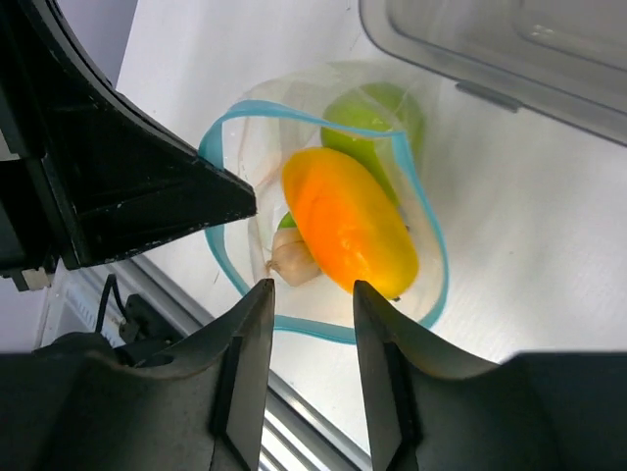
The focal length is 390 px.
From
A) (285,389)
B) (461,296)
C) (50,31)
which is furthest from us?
(285,389)

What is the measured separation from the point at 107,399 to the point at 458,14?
13.30 inches

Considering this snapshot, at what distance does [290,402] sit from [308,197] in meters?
0.24

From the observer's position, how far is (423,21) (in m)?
0.30

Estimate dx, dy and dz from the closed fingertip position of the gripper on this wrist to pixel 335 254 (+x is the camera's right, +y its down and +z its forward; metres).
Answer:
(0.013, -0.010, 0.082)

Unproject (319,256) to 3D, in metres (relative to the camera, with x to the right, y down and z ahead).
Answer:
(0.002, 0.011, 0.243)

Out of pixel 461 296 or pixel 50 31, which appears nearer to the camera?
pixel 50 31

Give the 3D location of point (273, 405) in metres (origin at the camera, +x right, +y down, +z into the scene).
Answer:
(-0.045, 0.172, 0.397)

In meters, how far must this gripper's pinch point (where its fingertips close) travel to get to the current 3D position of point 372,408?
0.06

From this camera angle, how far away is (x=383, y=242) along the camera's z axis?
0.22 m

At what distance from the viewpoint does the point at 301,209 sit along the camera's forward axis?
24.3cm

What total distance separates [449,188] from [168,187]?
213 millimetres

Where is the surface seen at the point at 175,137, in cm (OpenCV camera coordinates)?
(-6.4, -4.6, 17.3)

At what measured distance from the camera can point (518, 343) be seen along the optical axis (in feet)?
0.91

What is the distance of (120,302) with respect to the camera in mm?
515

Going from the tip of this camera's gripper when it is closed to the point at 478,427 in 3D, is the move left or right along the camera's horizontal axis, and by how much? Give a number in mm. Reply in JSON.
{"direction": "right", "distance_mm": 20}

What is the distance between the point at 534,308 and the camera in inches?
10.64

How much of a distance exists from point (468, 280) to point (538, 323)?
55mm

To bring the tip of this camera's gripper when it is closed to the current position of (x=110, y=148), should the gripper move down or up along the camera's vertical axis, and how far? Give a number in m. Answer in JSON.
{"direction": "up", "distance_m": 0.054}

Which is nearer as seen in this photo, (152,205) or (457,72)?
(152,205)

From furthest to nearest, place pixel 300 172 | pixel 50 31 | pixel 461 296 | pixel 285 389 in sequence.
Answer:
1. pixel 285 389
2. pixel 461 296
3. pixel 300 172
4. pixel 50 31

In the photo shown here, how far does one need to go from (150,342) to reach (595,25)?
49.8 cm

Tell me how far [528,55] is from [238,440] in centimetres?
30.1

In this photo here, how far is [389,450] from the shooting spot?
3.10 inches

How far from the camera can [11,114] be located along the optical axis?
115mm

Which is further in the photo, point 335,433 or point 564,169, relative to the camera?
point 335,433

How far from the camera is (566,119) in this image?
7.16 inches
